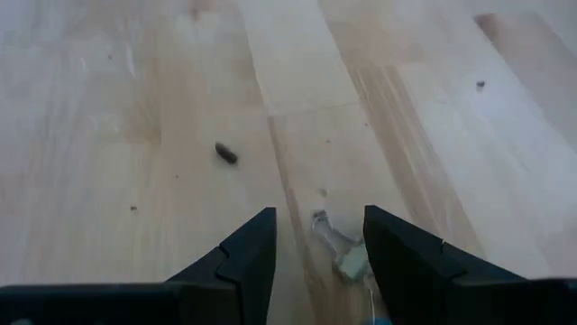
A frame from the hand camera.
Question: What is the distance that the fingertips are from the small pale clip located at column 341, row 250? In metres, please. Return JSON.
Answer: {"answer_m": 0.015}

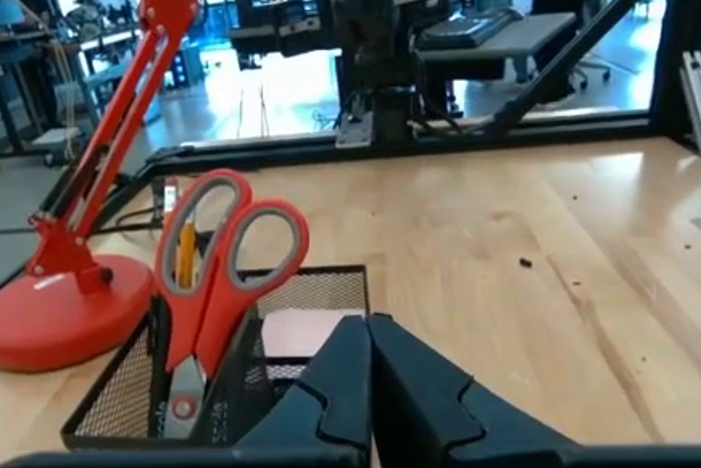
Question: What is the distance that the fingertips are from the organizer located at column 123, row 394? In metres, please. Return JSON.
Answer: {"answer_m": 0.182}

